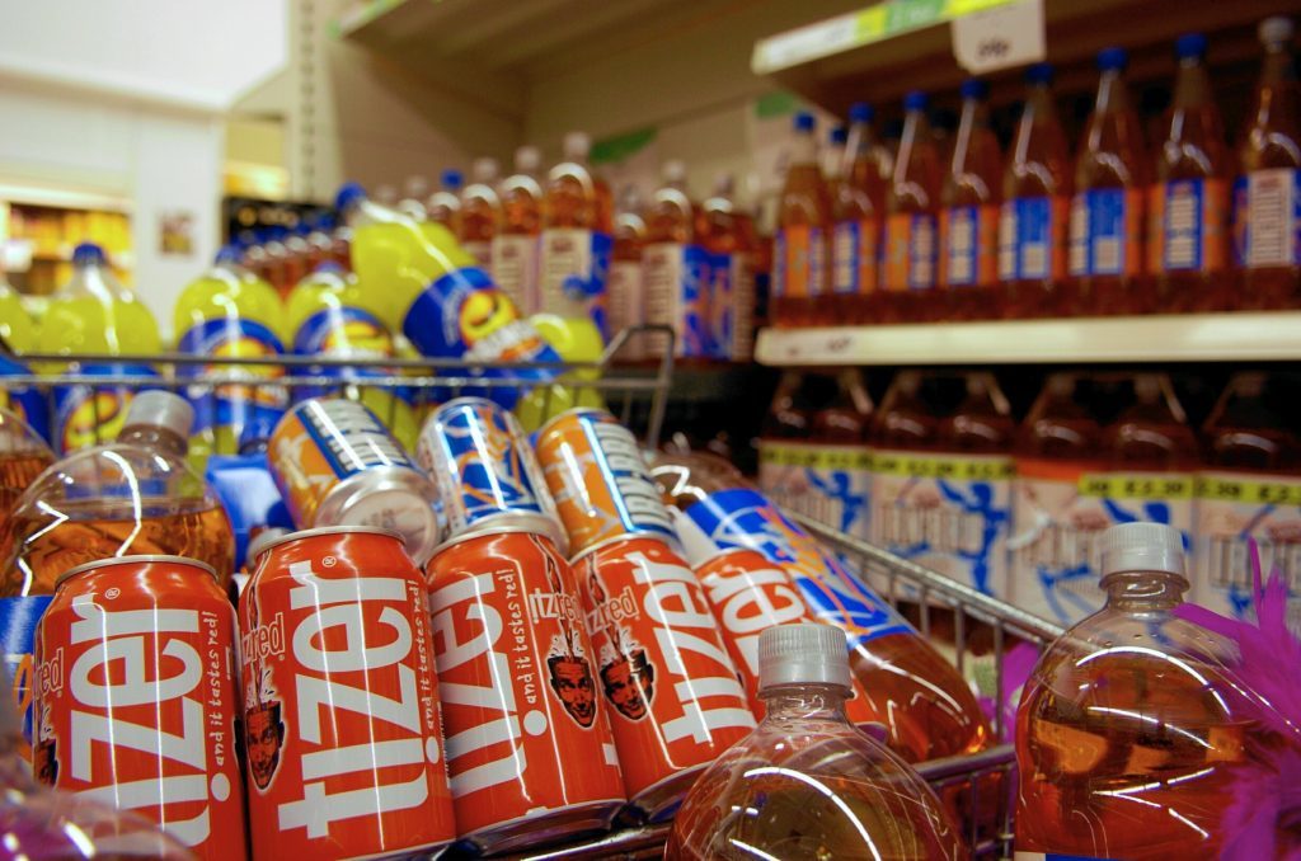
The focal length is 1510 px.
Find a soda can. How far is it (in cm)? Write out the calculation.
Pixel: (520, 695)
Edges: (491, 533), (545, 841)
Size in pixels = sqrt((545 - 491)^2 + (841 - 533)^2) = 313 px
Physical size: about 11.1 cm
Depth = focal length * physical size / size in pixels = 1510 * 11.1 / 313 = 53.5 cm
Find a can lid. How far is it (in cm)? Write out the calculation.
Pixel: (137, 561)
Edges: (55, 578), (215, 569)
Size in pixels = sqrt((215 - 55)^2 + (578 - 569)^2) = 160 px
Physical size: about 5.4 cm
Depth = focal length * physical size / size in pixels = 1510 * 5.4 / 160 = 51.0 cm
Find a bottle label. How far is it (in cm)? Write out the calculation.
Pixel: (793, 555)
Edges: (696, 503), (915, 634)
Size in pixels = sqrt((915 - 696)^2 + (634 - 503)^2) = 255 px
Physical size: about 11.5 cm
Depth = focal length * physical size / size in pixels = 1510 * 11.5 / 255 = 68.1 cm
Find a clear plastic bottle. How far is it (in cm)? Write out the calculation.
Pixel: (1189, 194)
Edges: (1187, 309), (1194, 33)
Size in pixels = sqrt((1194 - 1187)^2 + (309 - 33)^2) = 276 px
Physical size: about 20.0 cm
Depth = focal length * physical size / size in pixels = 1510 * 20.0 / 276 = 109.4 cm
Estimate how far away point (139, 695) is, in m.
0.49
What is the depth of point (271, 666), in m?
0.51
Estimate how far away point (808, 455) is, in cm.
129.7
